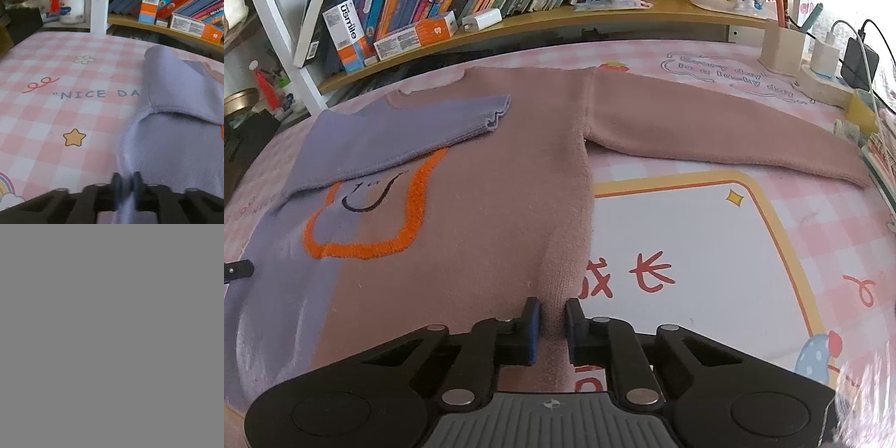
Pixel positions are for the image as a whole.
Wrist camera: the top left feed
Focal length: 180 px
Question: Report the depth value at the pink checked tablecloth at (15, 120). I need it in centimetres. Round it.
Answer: 21 centimetres

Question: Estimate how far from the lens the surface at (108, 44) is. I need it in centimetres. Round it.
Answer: 39 centimetres

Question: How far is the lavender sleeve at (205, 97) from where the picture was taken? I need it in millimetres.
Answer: 244 millimetres

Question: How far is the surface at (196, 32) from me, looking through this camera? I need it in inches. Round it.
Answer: 16 inches

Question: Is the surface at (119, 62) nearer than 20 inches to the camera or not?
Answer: yes

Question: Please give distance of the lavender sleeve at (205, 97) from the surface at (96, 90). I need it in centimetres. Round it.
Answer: 16 centimetres

